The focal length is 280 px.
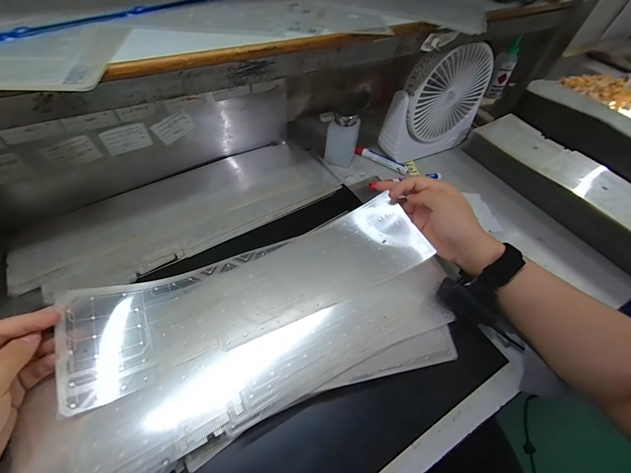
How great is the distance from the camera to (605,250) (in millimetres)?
457

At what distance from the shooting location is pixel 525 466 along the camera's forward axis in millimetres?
566

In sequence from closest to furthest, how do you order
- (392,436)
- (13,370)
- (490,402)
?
(13,370) < (392,436) < (490,402)

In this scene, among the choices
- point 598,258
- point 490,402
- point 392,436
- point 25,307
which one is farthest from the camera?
point 598,258

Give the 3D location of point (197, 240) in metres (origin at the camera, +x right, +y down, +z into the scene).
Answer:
(-0.174, 0.006, 0.413)

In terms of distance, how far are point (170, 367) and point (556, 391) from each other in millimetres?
438

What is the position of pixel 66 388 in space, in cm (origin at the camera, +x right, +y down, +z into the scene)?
(-22.3, 13.6, 25.1)

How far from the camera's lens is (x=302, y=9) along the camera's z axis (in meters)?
0.330

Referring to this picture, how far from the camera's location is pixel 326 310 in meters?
0.326

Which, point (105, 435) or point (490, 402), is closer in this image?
point (105, 435)

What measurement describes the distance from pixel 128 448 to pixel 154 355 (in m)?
0.076

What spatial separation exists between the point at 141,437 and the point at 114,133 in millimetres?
382

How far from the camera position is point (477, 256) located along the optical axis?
33.6 cm

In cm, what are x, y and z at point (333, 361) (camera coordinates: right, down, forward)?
(1.9, 13.4, 29.9)

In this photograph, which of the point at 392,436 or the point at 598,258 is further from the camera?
the point at 598,258

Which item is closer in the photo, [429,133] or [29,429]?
[29,429]

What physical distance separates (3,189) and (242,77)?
395 mm

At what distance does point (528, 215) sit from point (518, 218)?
0.078 ft

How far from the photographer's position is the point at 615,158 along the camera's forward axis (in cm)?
52.8

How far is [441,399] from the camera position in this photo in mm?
307

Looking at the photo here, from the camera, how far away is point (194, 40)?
0.847ft

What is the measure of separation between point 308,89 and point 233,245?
46.1cm

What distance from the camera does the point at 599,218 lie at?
448mm
